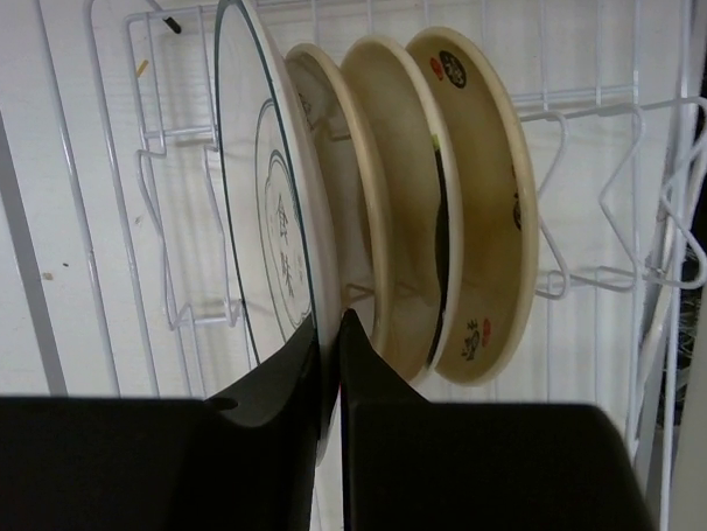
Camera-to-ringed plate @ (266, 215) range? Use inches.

About 7.8 in

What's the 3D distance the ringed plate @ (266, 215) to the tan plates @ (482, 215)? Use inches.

About 3.6 in

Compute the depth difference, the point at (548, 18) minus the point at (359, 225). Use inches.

About 4.0 in

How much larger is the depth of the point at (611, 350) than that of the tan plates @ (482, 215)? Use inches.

About 5.3 in

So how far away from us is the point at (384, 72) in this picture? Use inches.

About 6.5 in

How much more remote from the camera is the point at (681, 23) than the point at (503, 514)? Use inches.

About 9.0 in

